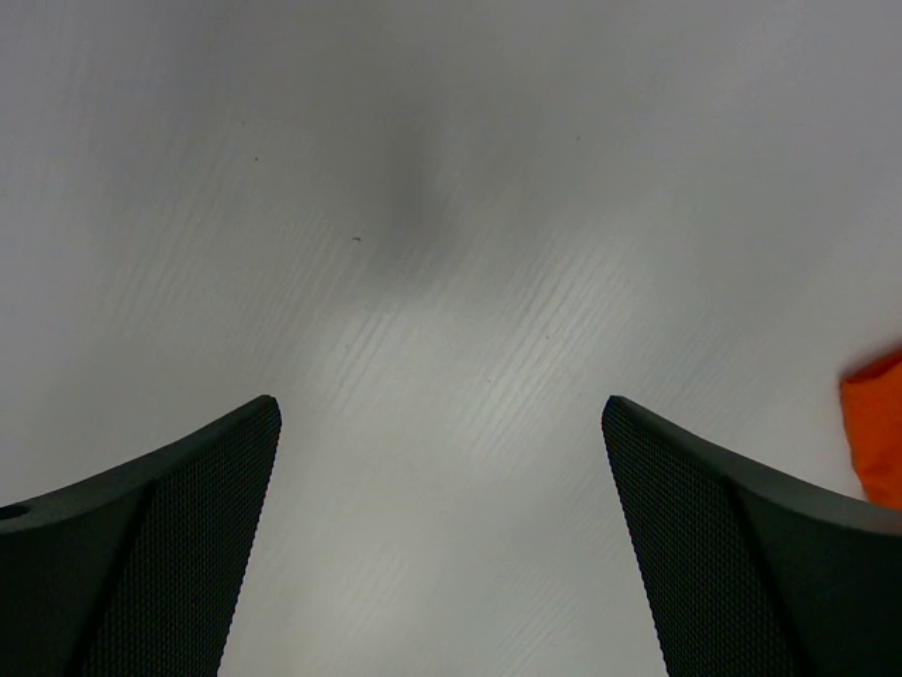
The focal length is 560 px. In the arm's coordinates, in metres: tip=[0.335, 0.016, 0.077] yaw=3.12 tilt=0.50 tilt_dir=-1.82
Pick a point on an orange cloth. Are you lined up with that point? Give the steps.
Orange cloth: pixel (871, 391)
Where the gripper would land: (419, 324)
Gap right in the picture ≈ 0.202 m
Gap up in the picture ≈ -0.039 m
Picture right, in the arm's axes = (cos(yaw), sin(yaw)) = (cos(3.12), sin(3.12)) = (-1.000, 0.022)
Picture up, in the arm's axes = (-sin(yaw), cos(yaw)) = (-0.022, -1.000)
Move = gap right · picture right + gap up · picture up = 0.202 · (-1.000, 0.022) + (-0.039) · (-0.022, -1.000) = (-0.201, 0.043) m
New position = tip + move = (0.335, 0.016) + (-0.201, 0.043) = (0.134, 0.059) m
Distance to move = √((-0.201)² + 0.043²) = 0.206 m
Lined up (within 0.02 m)? 0.206 ≥ 0.02, so no
